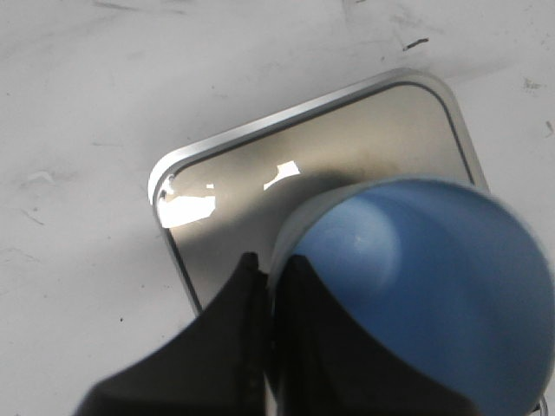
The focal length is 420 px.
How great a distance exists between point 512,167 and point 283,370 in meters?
0.192

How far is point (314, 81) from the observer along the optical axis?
0.220 meters

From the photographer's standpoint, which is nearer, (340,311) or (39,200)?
(340,311)

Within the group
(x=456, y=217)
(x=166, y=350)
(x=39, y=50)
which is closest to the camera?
(x=166, y=350)

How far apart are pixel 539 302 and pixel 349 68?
140mm

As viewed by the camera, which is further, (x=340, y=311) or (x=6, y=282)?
(x=6, y=282)

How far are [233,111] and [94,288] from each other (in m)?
0.113

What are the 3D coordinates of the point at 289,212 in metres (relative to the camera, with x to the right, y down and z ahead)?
(0.005, 0.010, 0.183)

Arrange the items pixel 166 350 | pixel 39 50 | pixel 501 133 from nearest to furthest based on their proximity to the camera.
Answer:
1. pixel 166 350
2. pixel 39 50
3. pixel 501 133

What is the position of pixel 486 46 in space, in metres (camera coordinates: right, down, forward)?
(0.111, -0.076, 0.229)

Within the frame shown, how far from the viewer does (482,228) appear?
155mm

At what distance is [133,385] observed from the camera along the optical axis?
5.9 centimetres

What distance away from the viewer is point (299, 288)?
10.3 centimetres

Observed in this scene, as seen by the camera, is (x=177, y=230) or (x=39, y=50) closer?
(x=177, y=230)

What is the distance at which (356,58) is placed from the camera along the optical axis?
22.3 centimetres

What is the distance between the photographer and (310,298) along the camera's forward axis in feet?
0.318

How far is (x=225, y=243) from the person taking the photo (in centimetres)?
18.2

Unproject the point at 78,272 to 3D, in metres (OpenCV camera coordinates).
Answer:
(-0.099, 0.042, 0.213)

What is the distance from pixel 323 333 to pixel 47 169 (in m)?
0.182

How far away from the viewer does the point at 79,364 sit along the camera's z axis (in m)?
0.214

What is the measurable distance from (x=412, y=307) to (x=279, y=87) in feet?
0.401

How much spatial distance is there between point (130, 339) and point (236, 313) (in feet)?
0.501

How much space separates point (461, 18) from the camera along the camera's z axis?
228 millimetres
